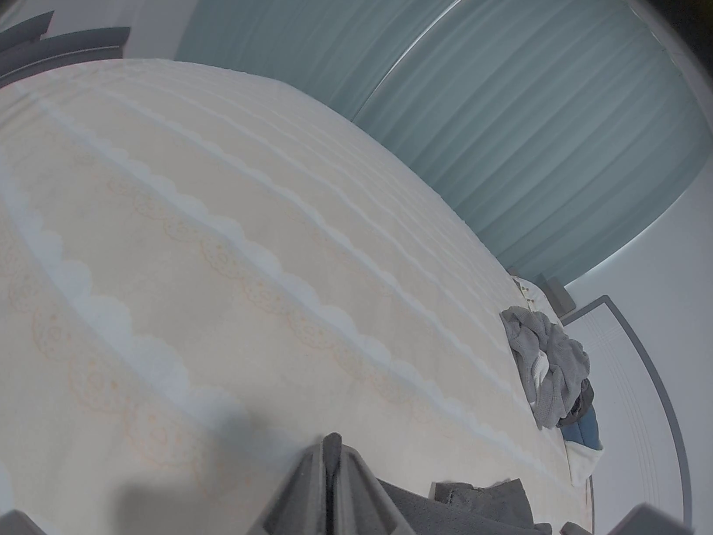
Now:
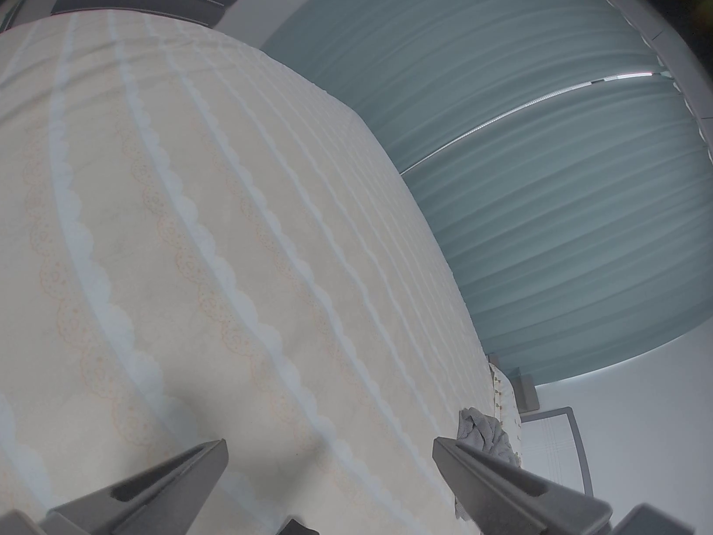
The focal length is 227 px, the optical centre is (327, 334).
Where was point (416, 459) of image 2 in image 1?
[474, 359]
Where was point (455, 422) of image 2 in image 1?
[499, 324]
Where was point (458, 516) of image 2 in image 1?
[539, 425]
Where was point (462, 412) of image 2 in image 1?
[503, 314]
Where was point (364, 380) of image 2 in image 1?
[374, 267]
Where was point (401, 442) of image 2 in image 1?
[449, 338]
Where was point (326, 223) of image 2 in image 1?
[275, 142]
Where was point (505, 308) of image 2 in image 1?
[506, 216]
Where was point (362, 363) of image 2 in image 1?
[364, 250]
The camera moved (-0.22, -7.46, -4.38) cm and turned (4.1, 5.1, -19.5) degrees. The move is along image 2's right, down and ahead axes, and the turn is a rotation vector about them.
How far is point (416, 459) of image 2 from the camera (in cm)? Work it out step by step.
Match in image 1: (474, 359)
Lens distortion: too large to triangulate
Estimated depth ≈ 25.9 cm
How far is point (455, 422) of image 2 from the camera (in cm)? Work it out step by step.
Match in image 1: (499, 324)
Lens distortion: too large to triangulate
Estimated depth ≈ 40.7 cm
